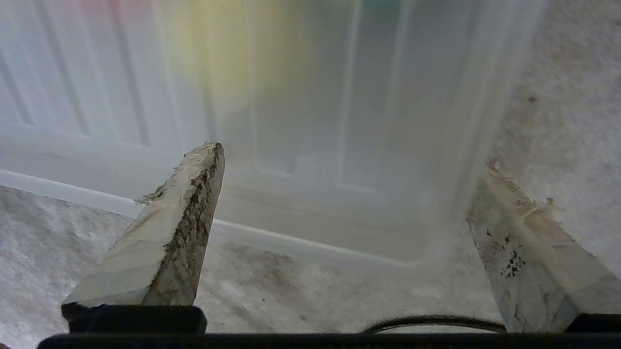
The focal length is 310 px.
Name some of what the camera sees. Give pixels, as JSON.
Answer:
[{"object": "clear box", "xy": [301, 120]}]

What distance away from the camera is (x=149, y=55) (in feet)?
0.680

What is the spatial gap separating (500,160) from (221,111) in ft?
0.585

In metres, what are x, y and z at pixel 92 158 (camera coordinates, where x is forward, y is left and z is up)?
(0.254, 0.180, 0.014)

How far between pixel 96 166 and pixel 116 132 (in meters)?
0.036

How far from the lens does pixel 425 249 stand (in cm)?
22.0

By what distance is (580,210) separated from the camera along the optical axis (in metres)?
0.182

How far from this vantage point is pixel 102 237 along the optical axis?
1.104 feet

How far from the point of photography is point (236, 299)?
1.142 ft

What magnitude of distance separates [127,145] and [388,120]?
204mm

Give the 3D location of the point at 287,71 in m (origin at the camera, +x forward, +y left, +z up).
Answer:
(0.186, 0.015, 0.062)

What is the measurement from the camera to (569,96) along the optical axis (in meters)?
0.152

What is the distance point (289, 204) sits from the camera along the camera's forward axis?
222 millimetres

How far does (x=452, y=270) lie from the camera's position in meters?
0.235

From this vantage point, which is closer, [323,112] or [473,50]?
[473,50]

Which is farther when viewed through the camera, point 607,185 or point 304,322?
point 304,322

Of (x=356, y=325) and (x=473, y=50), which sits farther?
(x=356, y=325)

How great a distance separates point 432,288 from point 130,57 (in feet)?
0.931
